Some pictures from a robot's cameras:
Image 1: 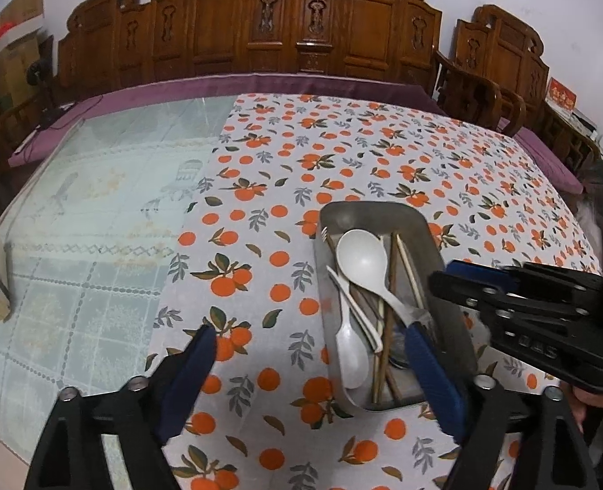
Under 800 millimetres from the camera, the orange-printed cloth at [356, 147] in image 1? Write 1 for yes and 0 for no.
1
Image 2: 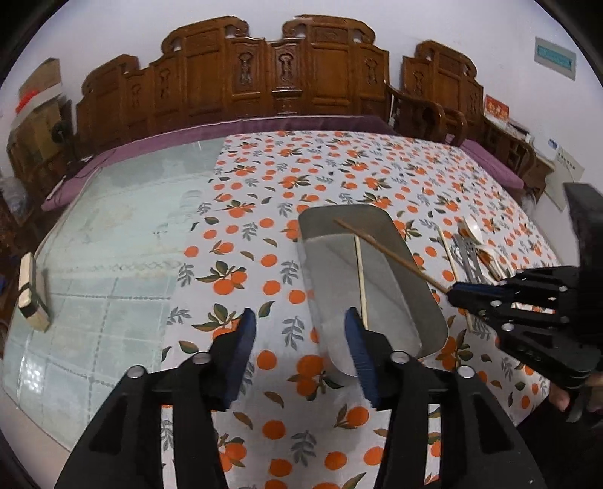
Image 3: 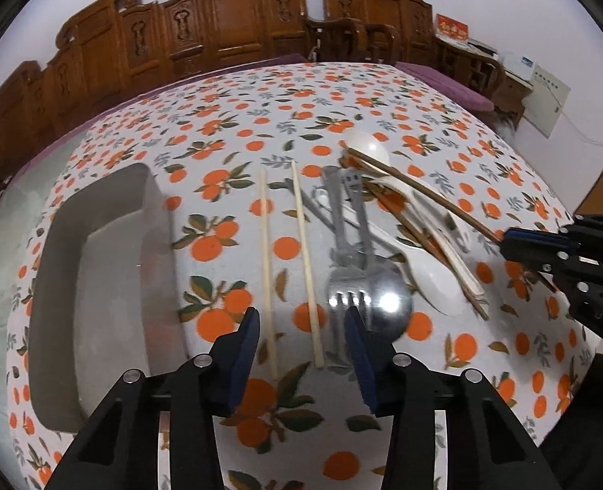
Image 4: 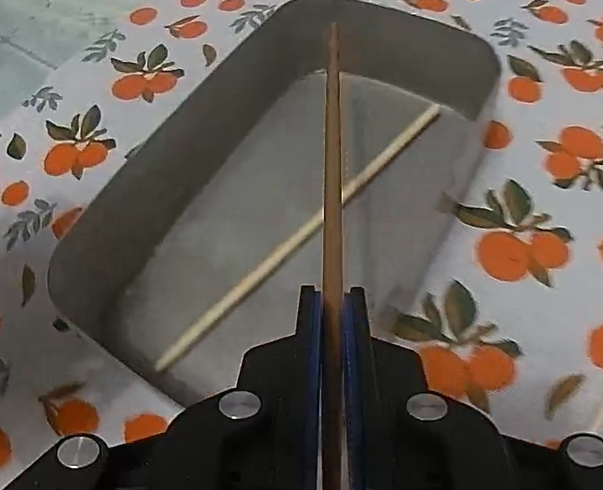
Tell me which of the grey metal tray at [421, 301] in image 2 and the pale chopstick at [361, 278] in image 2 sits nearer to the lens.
Looks like the grey metal tray.
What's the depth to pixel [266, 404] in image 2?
I'd say 189 millimetres.
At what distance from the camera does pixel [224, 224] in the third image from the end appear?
Estimated at 350 millimetres.
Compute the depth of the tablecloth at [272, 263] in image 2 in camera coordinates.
Maybe 303 millimetres.
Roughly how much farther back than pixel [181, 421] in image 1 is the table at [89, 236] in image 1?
The gap is 245 millimetres.
